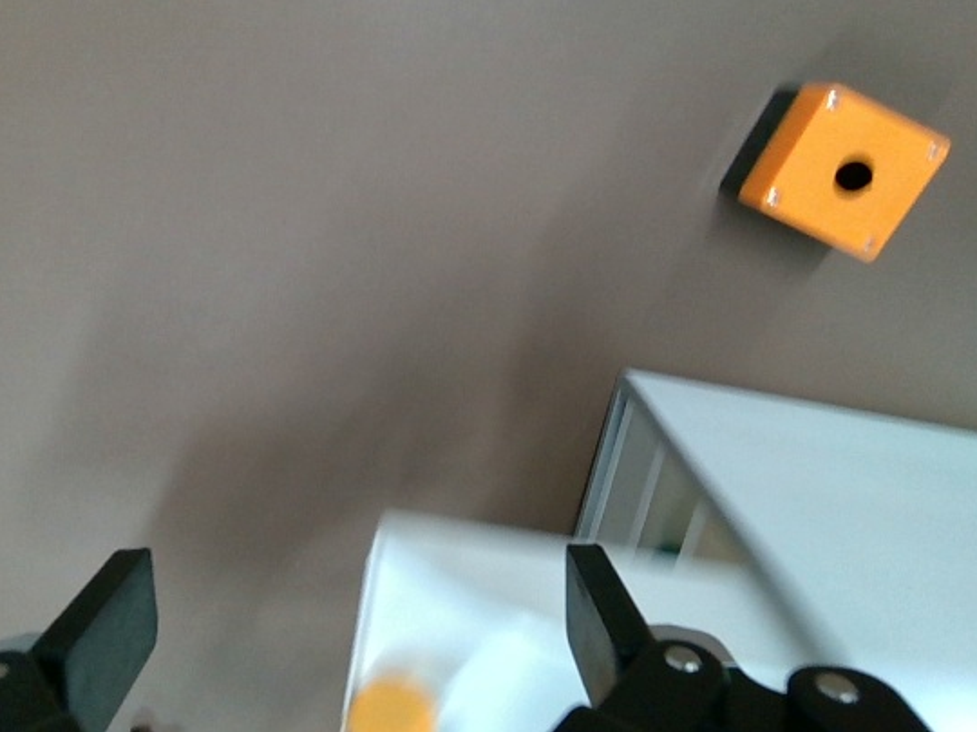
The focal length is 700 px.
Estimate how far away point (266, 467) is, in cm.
53.4
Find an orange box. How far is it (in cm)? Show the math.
Pixel: (845, 165)
Endpoints: (757, 127), (913, 203)
Size in pixels = √((913 - 757)² + (203 - 127)²) = 174 px
Physical size ≈ 9.7 cm
Depth = focal length × physical size / size in pixels = 700 × 9.7 / 174 = 39.0 cm
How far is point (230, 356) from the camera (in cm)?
50.6
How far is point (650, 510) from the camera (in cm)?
42.0
